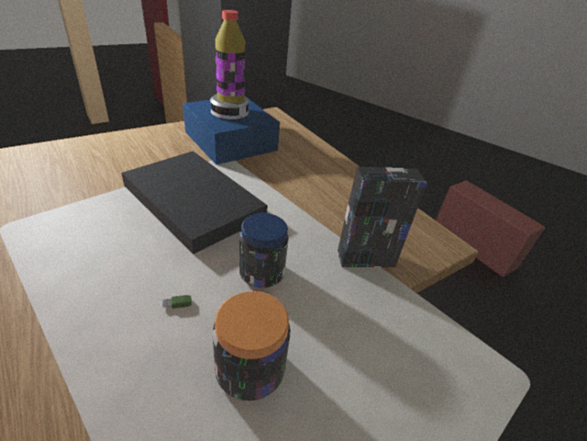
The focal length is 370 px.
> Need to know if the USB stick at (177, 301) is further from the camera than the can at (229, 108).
No
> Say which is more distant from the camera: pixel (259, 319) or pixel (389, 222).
Pixel (389, 222)
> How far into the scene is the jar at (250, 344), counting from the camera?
36.3 cm
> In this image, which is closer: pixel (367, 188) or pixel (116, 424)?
Pixel (116, 424)
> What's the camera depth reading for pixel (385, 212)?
53.6 cm
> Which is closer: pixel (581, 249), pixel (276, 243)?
Pixel (276, 243)
